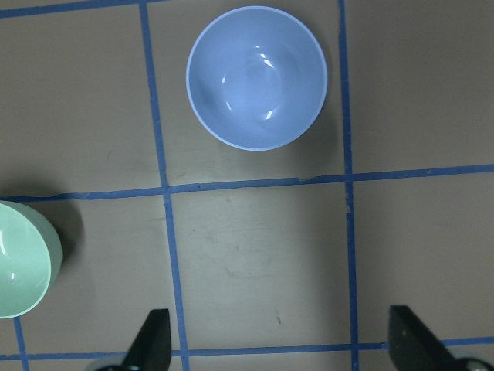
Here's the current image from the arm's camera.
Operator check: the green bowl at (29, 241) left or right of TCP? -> left
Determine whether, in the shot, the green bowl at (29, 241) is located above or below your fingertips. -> above
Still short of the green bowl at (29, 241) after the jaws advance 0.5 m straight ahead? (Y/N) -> N
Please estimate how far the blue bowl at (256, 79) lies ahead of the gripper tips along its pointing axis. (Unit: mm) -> 294
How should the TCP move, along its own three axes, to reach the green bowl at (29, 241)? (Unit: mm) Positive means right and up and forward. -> (-312, -53, 317)
